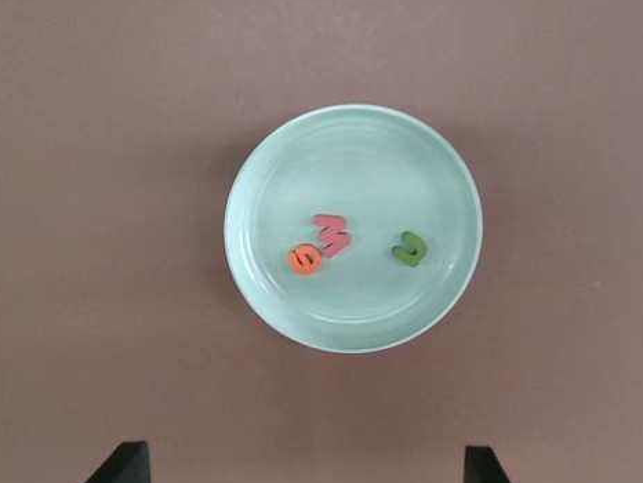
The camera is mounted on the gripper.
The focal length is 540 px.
1. Let me know the depth of the spot at (556, 420). Measure in m.
0.482 metres
2. Need depth of the spot at (338, 236) from the camera. Measure in m.
0.431 metres
3. Tell me if the spot at (522, 319) is beyond 0.7 metres from the camera.
no
4. Estimate how far the spot at (556, 420) lies from the spot at (246, 457) in the physical scene. Measure in m.
0.294 metres
